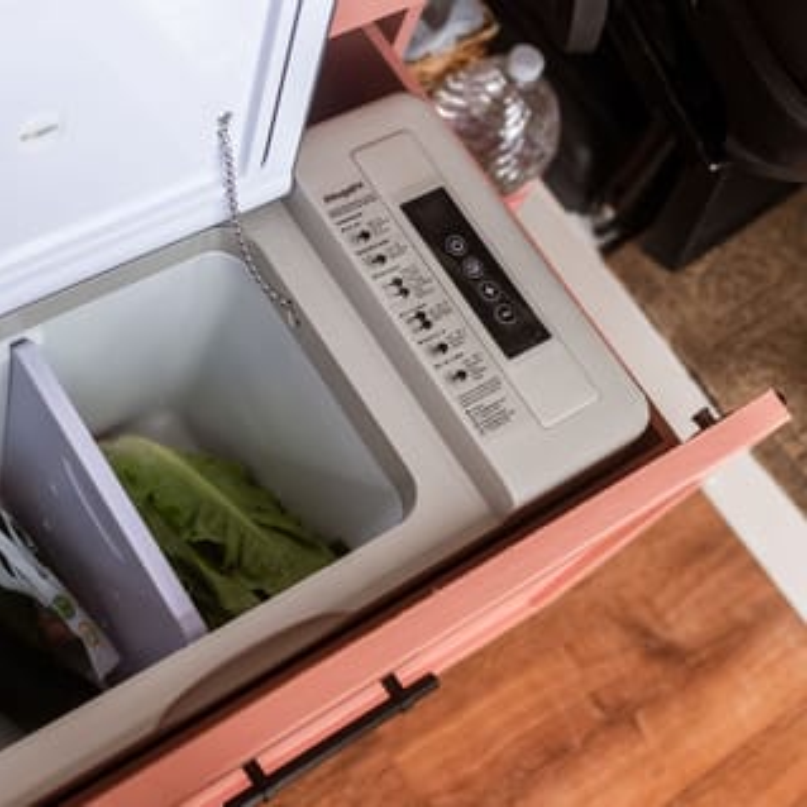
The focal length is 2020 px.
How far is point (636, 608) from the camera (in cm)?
178.8
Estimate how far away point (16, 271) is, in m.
1.250
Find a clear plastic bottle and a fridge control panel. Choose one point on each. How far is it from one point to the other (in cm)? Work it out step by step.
Clear plastic bottle: pixel (504, 115), depth ≈ 175.7 cm
Fridge control panel: pixel (461, 299), depth ≈ 132.5 cm
Gap in the image plane ≈ 20.5 cm
Depth gap = 175.7 − 132.5 = 43.2 cm
Straight-line distance = √(gap in the image plane² + depth gap²) = √(20.5² + 43.2²) = 47.8 cm
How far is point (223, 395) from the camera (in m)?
1.480
